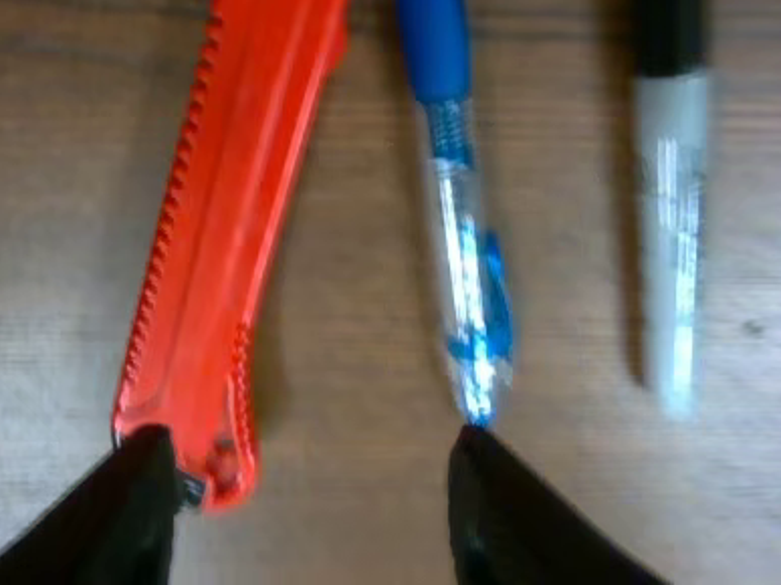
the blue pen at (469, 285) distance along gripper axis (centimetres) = 5.4
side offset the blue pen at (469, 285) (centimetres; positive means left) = -3.4
